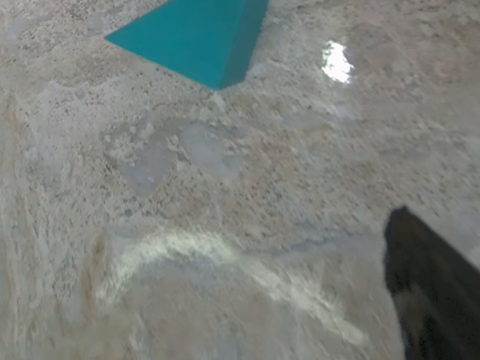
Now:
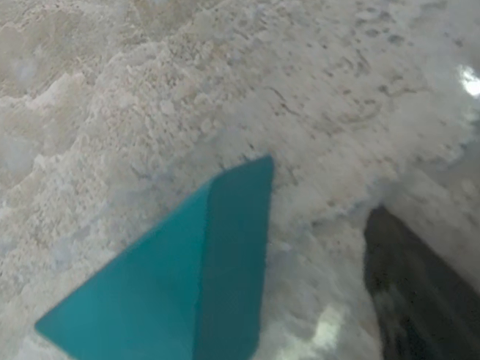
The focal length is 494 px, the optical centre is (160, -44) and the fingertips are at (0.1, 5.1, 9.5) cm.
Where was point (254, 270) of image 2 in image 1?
[255, 31]
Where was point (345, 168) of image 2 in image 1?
out of view
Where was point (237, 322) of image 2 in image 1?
[242, 58]
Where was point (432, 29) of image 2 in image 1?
out of view
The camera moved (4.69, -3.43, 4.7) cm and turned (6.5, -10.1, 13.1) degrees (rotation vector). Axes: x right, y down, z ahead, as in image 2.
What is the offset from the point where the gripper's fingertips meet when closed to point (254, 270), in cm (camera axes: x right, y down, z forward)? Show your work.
Match in image 1: (255, 31)
Lens distortion: small
With the camera's turn undone = (255, 31) rotated by (-6.5, 10.1, -13.1) degrees = (375, 59)
Parallax in y = 59 - 270 = -211 px
Pixels from centre = 59 - (-44) = 103 px
Depth = (focal length * move down - pixels from centre * move ahead) / parallax = (494 * (-3.43) - 103 * 4.7) / (-211) = (-1694.42 - 484.1) / (-211) = -2178.52 / (-211) = 10.3 cm
Right of the camera: about 2.0 cm
Down from the camera: about 6.1 cm
Offset = (right, down, depth) - fingertips = (2.0, 6.1, 10.3) - (0.1, 5.1, 9.5) = (1.9, 1.0, 0.8) cm
Between the fingers? maybe
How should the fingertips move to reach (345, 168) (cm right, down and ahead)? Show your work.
Match in image 1: out of view, so can't triangulate
Depth by eye: about 10.5 cm
Right of the camera: about 4.0 cm
Down from the camera: about 4.2 cm
Offset = (right, down, depth) - fingertips = (4.0, 4.2, 10.5) - (0.1, 5.1, 9.5) = (3.9, -0.9, 1.0) cm
Between the fingers? maybe
